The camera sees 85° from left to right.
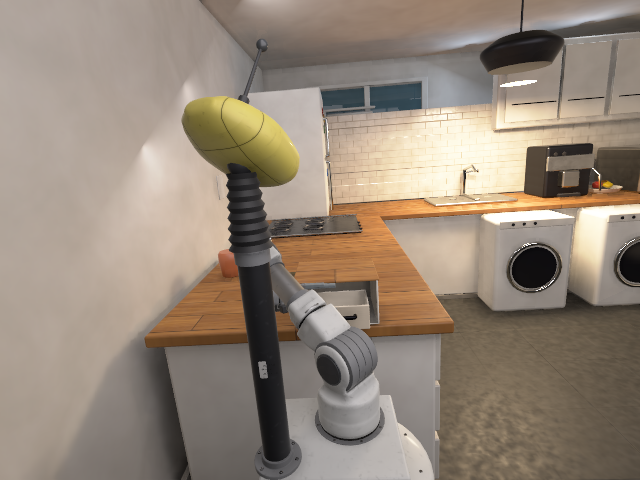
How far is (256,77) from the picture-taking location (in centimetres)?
418.9

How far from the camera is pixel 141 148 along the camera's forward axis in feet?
5.153

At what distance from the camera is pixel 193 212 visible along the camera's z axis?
209.6 centimetres

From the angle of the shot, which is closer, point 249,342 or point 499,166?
point 249,342

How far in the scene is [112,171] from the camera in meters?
1.355

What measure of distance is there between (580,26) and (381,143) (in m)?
2.368

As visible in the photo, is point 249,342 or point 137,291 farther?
point 137,291

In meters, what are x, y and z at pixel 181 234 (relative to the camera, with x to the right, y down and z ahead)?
(-0.754, -0.030, 1.917)

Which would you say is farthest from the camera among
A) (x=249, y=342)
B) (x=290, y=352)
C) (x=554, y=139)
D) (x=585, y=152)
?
(x=554, y=139)

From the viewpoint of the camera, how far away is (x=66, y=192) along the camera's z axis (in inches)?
43.95

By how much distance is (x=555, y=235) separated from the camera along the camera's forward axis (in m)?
2.988

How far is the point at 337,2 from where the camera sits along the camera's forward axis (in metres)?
2.626

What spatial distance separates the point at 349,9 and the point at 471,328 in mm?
2773

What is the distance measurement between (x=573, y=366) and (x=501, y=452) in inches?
40.51

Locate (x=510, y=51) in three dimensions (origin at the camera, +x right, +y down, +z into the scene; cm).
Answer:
(138.3, -136.9, 255.7)

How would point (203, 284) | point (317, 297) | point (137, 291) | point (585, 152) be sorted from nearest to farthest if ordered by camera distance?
point (317, 297)
point (137, 291)
point (203, 284)
point (585, 152)

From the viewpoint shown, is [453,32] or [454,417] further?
[453,32]

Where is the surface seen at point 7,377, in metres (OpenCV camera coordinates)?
(-0.785, 0.345, 0.884)

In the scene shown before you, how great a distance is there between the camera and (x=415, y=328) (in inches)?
50.43

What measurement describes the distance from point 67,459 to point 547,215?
3.501 metres

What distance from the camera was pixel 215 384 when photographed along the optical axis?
1428 mm

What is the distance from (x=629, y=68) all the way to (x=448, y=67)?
180.7cm

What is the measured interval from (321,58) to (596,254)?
137.54 inches
